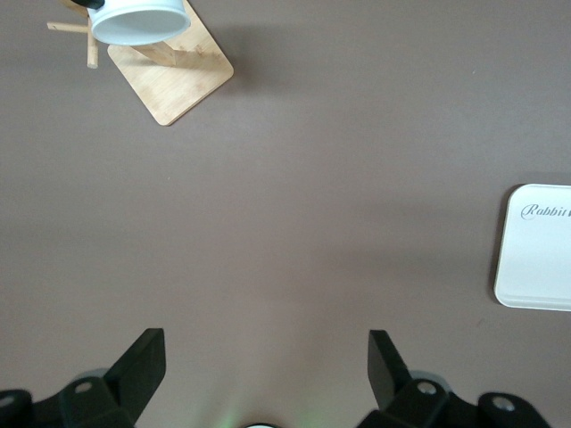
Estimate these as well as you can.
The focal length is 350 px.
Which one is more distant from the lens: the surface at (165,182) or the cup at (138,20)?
the surface at (165,182)
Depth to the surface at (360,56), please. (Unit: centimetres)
approx. 56.8 cm
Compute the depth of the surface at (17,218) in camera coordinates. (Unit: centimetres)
approx. 65.3 cm
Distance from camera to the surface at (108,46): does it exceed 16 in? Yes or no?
yes
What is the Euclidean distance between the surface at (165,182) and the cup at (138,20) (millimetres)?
approx. 332 mm
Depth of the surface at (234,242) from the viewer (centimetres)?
approx. 63.6 cm
